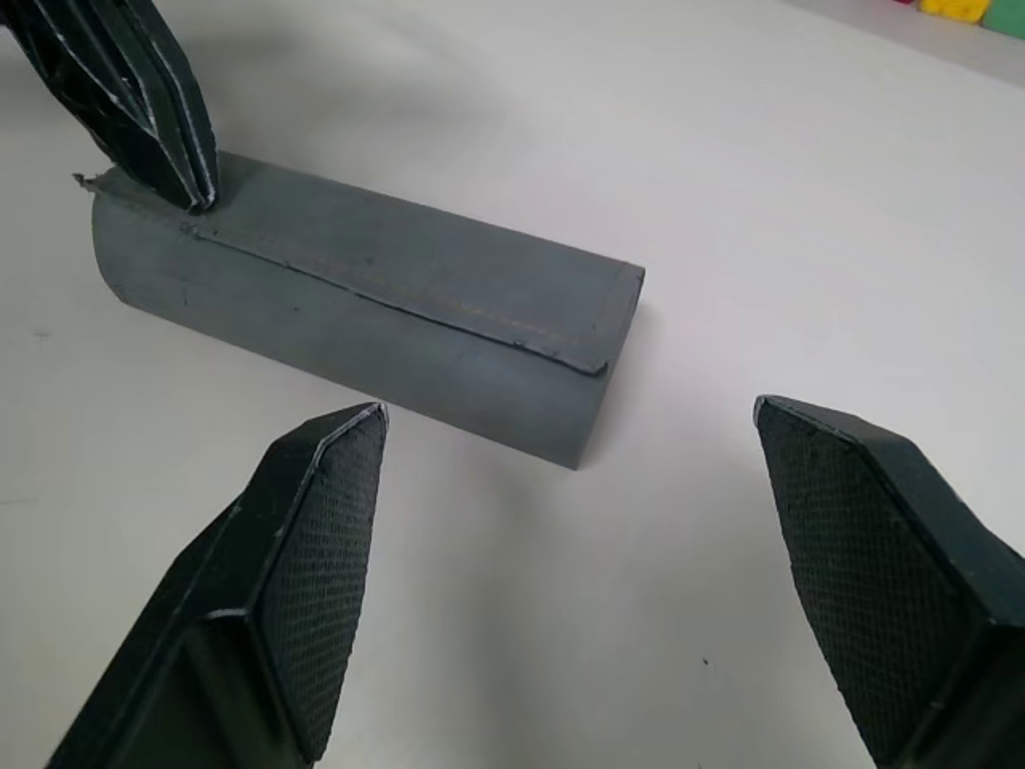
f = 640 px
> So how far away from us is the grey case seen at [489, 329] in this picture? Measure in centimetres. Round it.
16 cm
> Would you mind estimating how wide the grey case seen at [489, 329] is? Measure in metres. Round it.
0.06 m
